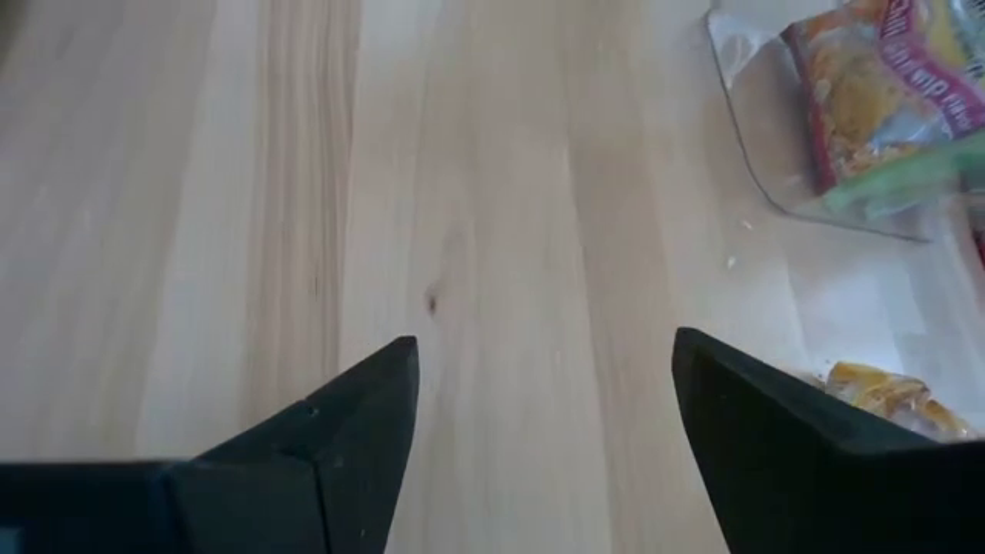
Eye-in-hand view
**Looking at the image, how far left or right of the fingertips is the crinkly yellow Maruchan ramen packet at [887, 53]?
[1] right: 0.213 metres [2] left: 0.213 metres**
1

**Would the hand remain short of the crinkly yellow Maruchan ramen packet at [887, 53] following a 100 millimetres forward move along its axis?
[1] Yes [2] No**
1

